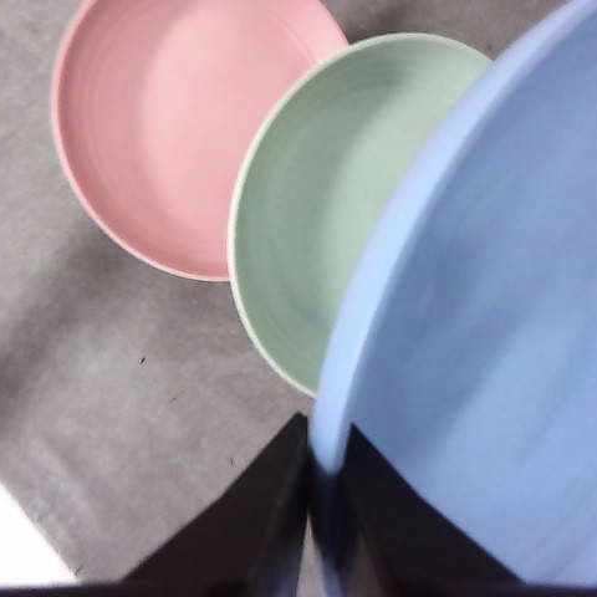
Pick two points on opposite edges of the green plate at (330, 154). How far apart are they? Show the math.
Actual size ≈ 15.8 cm
Edges: (248, 333), (407, 33)
Size in pixels = √((407 − 248)² + (333 − 33)²) = 340 px
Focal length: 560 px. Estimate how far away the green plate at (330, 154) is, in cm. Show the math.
Depth = focal length × actual size / size in pixels = 560 × 15.8 / 340 = 26.0 cm
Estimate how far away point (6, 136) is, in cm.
54.7
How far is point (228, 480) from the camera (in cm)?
39.3
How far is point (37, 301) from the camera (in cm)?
48.6
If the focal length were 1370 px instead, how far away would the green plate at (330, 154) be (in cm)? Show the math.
Depth = focal length × actual size / size in pixels = 1370 × 15.8 / 340 = 63.7 cm
